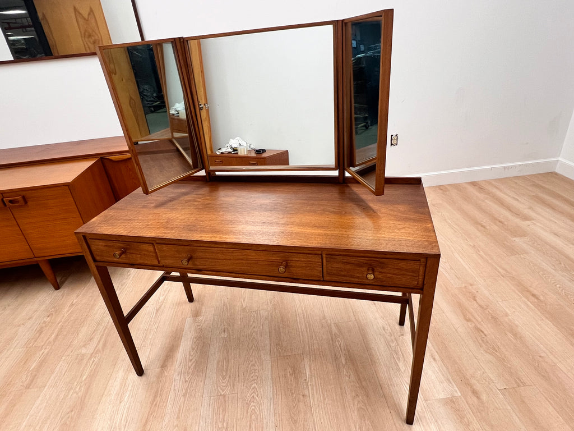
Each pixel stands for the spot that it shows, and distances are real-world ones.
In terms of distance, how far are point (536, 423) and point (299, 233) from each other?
1110mm

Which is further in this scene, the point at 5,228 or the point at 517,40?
the point at 517,40

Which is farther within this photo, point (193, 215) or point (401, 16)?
point (401, 16)

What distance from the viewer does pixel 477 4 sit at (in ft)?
8.27

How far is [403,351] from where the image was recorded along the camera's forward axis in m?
1.50

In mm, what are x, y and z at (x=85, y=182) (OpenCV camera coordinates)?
(-1210, -200, 1953)

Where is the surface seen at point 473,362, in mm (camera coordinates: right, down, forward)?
(811, 636, 1412)

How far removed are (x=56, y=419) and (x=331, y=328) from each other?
4.05ft

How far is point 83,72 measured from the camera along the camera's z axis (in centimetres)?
230

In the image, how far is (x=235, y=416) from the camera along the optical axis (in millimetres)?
1284

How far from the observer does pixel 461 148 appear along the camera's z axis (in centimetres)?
303

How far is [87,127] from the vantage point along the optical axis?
2.46 m

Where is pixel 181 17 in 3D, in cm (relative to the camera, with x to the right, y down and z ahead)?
(-79, -149, 246)

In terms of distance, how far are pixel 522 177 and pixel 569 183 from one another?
354 millimetres

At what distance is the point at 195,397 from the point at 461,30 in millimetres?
3106

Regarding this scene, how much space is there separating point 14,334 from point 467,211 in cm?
314

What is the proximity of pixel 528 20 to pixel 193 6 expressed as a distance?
2.63 meters

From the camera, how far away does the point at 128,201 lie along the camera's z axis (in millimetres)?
1354

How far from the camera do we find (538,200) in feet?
8.74

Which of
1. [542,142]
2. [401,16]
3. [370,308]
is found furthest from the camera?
[542,142]

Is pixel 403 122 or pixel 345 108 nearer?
pixel 345 108

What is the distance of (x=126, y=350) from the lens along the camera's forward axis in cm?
140

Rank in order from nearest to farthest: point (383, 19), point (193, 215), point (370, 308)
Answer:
point (383, 19)
point (193, 215)
point (370, 308)
